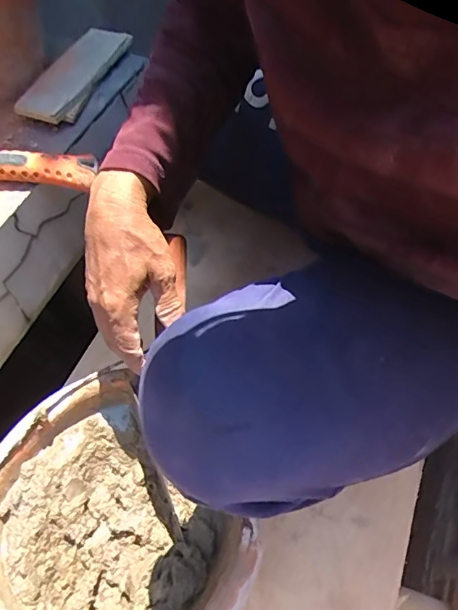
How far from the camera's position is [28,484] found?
16.90 inches

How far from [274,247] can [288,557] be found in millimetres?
446

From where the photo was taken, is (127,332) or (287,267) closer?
(127,332)

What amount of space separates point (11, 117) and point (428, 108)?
466 millimetres

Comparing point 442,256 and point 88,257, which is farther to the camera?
point 88,257

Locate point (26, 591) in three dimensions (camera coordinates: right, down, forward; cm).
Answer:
(-16.9, 23.9, 38.3)

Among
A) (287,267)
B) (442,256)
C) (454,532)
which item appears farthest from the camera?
(454,532)

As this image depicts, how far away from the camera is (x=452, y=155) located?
175 mm

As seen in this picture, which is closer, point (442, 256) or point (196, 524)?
point (442, 256)

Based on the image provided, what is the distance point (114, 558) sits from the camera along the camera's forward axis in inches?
16.92

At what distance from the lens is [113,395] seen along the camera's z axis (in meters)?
0.47

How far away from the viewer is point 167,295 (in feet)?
1.28

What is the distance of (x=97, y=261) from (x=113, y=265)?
1.8cm

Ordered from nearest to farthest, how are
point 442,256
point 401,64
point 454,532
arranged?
point 401,64 < point 442,256 < point 454,532

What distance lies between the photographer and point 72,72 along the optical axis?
1.709 ft

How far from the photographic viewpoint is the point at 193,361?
0.730 feet

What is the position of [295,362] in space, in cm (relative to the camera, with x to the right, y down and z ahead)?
(3.2, 2.8, 22.4)

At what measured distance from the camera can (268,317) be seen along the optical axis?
0.24 m

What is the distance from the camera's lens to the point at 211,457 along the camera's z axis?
219 millimetres

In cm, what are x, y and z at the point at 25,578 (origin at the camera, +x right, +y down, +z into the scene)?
(-17.1, 23.1, 38.8)

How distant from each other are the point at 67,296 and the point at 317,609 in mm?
486

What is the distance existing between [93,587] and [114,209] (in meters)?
0.34

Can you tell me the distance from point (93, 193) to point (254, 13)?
0.603 ft
